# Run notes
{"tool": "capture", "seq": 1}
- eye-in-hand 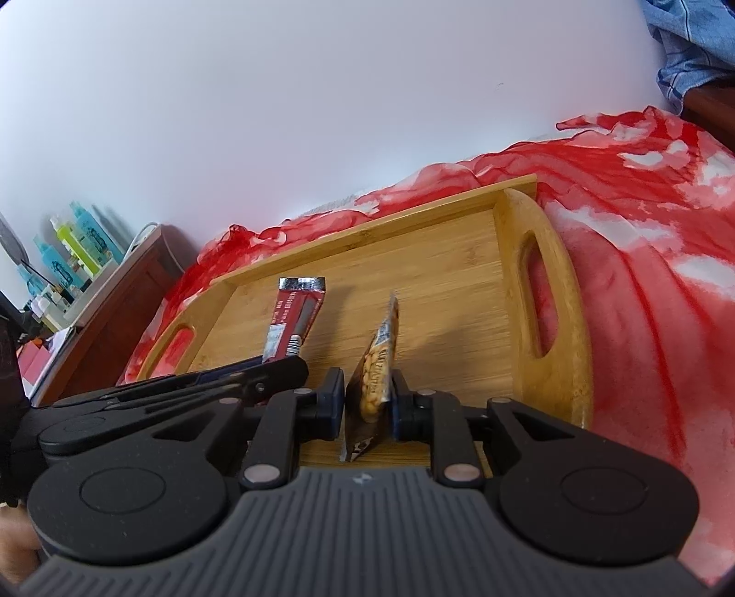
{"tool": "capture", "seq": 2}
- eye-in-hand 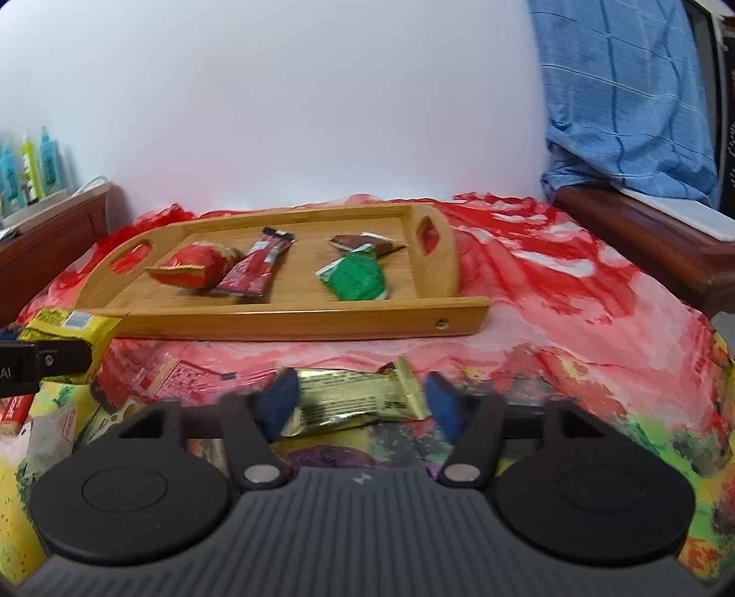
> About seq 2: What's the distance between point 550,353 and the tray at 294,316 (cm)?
about 16.2 cm
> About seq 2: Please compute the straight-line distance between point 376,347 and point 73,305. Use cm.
about 28.9 cm
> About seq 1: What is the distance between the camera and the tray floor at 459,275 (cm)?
about 22.1 cm
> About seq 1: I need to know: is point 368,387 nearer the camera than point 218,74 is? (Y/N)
Y
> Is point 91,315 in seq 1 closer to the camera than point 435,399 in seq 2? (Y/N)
N
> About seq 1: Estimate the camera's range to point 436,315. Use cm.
about 20.5 cm
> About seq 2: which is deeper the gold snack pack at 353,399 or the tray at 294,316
the tray
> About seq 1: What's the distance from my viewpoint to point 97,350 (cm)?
about 45.6 cm
